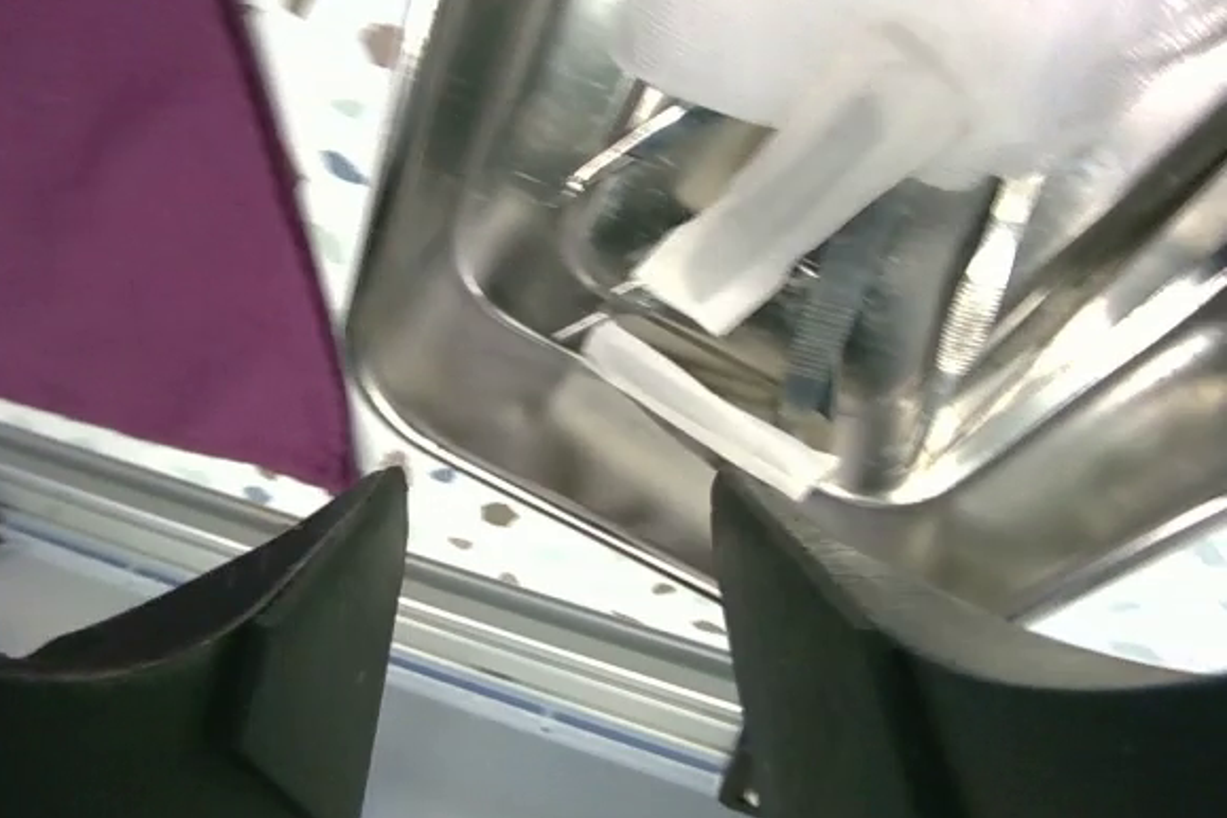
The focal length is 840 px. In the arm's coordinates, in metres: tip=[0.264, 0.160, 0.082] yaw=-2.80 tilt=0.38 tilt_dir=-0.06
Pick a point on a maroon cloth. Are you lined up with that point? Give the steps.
Maroon cloth: at (90, 251)
Going straight down, the gripper lands at: (656, 289)
Offset right in the picture ≈ -0.184 m
Offset up in the picture ≈ -0.029 m (measured parallel to the ground, though from here the point appears above the landing spot)
Picture right, in the arm's axes = (cos(yaw), sin(yaw)) = (cos(-2.80), sin(-2.80)) = (-0.942, -0.335)
Picture up, in the arm's axes = (-sin(yaw), cos(yaw)) = (0.335, -0.942)
Move = offset right × picture right + offset up × picture up = -0.184 × (-0.942, -0.335) + (-0.029) × (0.335, -0.942) = (0.164, 0.089) m
Target = tip + move = (0.264, 0.160) + (0.164, 0.089) = (0.428, 0.249) m
Distance to move = √(0.164² + 0.089²) = 0.187 m
Lined up (within 0.02 m)? 0.187 ≥ 0.02, so no
